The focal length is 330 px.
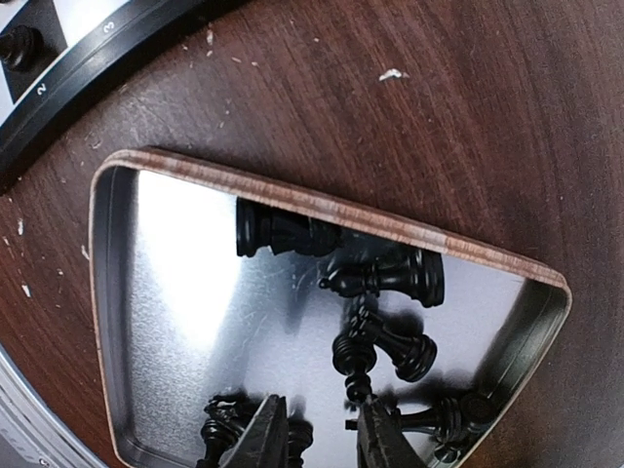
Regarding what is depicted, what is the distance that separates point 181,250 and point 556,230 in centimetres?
13.5

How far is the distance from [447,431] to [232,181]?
0.119 meters

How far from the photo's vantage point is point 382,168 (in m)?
0.097

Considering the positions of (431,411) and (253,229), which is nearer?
(253,229)

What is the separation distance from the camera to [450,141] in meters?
0.094

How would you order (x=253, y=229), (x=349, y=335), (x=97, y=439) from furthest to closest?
(x=97, y=439) > (x=349, y=335) > (x=253, y=229)

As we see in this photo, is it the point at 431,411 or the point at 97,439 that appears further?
the point at 97,439

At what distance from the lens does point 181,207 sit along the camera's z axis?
100mm

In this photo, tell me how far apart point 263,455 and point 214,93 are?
9.8 centimetres

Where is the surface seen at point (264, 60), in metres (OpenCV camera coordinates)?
(-0.015, -0.050, 0.088)

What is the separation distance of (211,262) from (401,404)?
0.097 m

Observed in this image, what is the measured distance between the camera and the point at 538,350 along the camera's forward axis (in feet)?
0.335

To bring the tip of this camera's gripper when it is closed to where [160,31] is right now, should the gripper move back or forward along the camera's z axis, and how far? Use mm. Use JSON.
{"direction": "back", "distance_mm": 19}

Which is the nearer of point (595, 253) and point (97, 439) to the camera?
point (595, 253)

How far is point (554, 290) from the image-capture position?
0.324 ft

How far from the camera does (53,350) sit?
0.125m

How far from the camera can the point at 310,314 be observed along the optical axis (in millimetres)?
111

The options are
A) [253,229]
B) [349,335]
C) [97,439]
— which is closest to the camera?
[253,229]

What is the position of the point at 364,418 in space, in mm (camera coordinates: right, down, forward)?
(13, 51, 80)

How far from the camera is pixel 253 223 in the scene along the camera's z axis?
85 mm

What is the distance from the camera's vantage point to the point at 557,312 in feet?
0.320

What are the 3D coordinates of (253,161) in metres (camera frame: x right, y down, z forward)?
(-0.019, -0.021, 0.097)

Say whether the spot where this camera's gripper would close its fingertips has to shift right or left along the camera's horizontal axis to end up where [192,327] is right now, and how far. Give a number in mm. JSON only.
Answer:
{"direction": "left", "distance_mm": 48}

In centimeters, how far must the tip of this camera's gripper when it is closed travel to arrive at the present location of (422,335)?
4.2

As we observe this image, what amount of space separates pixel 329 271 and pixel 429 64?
0.072m

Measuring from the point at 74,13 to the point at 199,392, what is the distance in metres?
0.150

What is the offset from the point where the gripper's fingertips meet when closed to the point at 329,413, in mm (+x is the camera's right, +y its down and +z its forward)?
(4, 23, 35)
